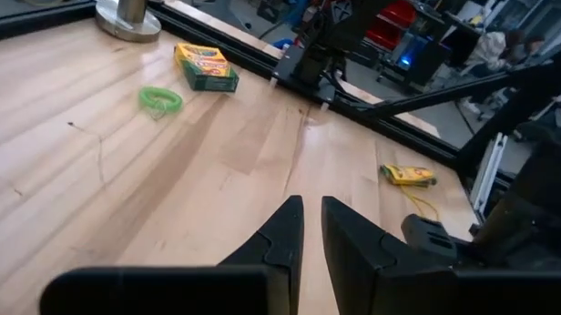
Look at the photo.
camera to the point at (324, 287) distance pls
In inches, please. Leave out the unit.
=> 11.0
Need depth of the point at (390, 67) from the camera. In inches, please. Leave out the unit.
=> 145.3
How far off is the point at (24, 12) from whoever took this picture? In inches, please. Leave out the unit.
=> 15.9
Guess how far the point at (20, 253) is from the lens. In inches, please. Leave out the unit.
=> 8.2
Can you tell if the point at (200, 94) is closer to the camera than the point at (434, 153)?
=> yep
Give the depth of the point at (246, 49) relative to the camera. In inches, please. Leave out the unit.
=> 23.6
